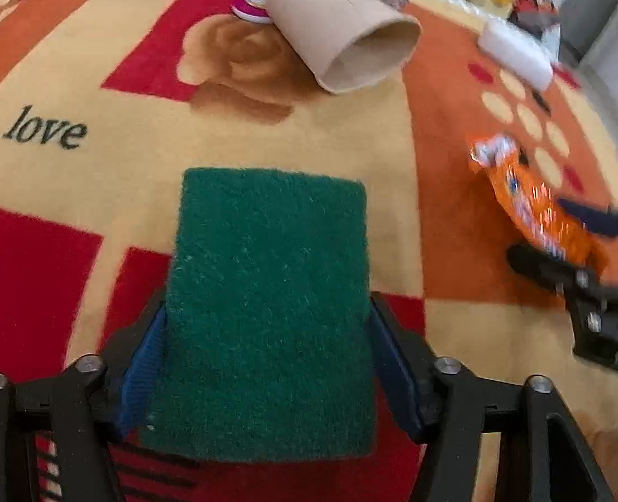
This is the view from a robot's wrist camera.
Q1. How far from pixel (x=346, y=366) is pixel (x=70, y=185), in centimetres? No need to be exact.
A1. 14

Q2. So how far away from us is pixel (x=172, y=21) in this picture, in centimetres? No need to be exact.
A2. 19

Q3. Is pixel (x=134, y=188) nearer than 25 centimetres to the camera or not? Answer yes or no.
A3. yes

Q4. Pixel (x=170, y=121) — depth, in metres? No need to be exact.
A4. 0.15

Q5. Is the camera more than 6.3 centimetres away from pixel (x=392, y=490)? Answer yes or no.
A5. yes

